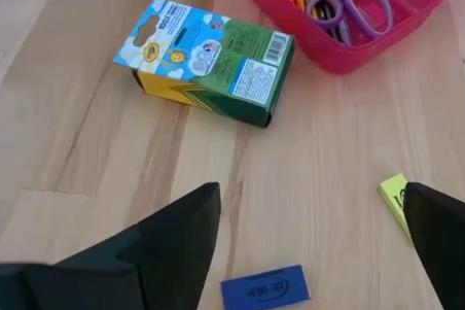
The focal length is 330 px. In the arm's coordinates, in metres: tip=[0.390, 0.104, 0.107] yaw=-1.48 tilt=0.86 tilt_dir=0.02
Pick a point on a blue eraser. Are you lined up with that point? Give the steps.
Blue eraser: at (264, 288)
Spot straight below the gripper: (280, 253)
Offset right in the picture ≈ -0.010 m
Offset up in the picture ≈ -0.021 m
Picture right, in the arm's axes = (cos(yaw), sin(yaw)) = (cos(-1.48), sin(-1.48)) = (0.091, -0.996)
Picture up, in the arm's axes = (-sin(yaw), cos(yaw)) = (0.996, 0.091)
Move = offset right * picture right + offset up * picture up = -0.010 * (0.091, -0.996) + (-0.021) * (0.996, 0.091) = (-0.022, 0.008) m
Goal = tip + move = (0.390, 0.104) + (-0.022, 0.008) = (0.368, 0.112) m
Distance to move = sqrt((-0.022)^2 + 0.008^2) = 0.023 m
Lined up (within 0.02 m)? 0.023 >= 0.02, so no
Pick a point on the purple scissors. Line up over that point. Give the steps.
Purple scissors: at (345, 2)
Spot straight below the gripper: (280, 253)
Offset right in the picture ≈ 0.056 m
Offset up in the picture ≈ 0.209 m
Picture right, in the arm's axes = (cos(yaw), sin(yaw)) = (cos(-1.48), sin(-1.48)) = (0.091, -0.996)
Picture up, in the arm's axes = (-sin(yaw), cos(yaw)) = (0.996, 0.091)
Move = offset right * picture right + offset up * picture up = 0.056 * (0.091, -0.996) + 0.209 * (0.996, 0.091) = (0.213, -0.037) m
Goal = tip + move = (0.390, 0.104) + (0.213, -0.037) = (0.603, 0.067) m
Distance to move = sqrt(0.213^2 + (-0.037)^2) = 0.216 m
Lined up before moving (within 0.02 m)? 0.216 >= 0.02, so no
